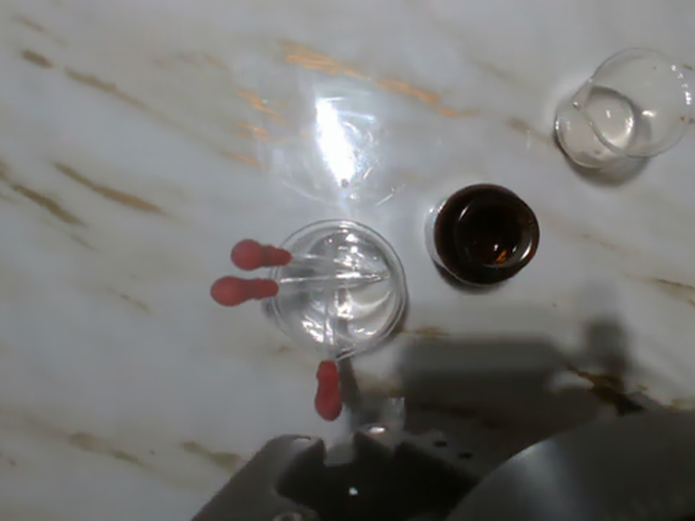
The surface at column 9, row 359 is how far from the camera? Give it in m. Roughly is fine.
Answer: 0.43 m
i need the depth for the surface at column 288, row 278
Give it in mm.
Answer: 422 mm
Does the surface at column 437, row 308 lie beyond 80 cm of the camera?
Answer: nope
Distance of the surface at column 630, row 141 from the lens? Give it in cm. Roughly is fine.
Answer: 41 cm
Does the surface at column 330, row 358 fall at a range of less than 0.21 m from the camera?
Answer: nope
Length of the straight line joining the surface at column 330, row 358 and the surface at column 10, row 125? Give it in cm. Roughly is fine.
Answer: 25 cm
